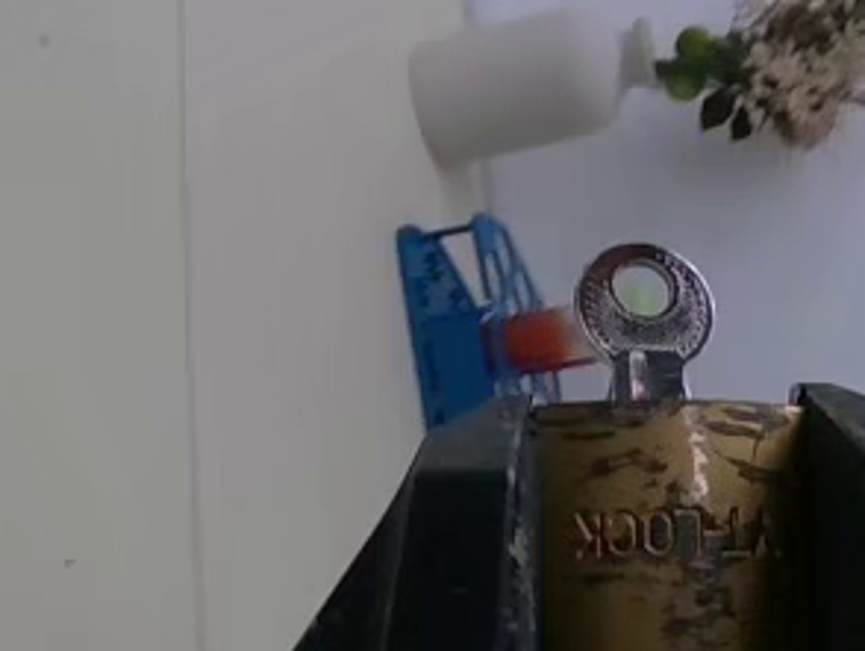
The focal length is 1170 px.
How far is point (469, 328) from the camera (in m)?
0.528
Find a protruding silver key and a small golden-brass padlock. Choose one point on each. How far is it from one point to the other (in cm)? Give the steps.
Protruding silver key: pixel (642, 340), depth: about 10.9 cm
Small golden-brass padlock: pixel (675, 587), depth: about 9.2 cm
Gap across the image: about 1.9 cm
Depth gap = 10.9 - 9.2 = 1.7 cm
Straight-line distance = sqrt(gap across the image^2 + depth gap^2) = sqrt(1.9^2 + 1.7^2) = 2.5 cm
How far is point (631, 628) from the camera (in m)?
0.091
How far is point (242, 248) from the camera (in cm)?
40.3
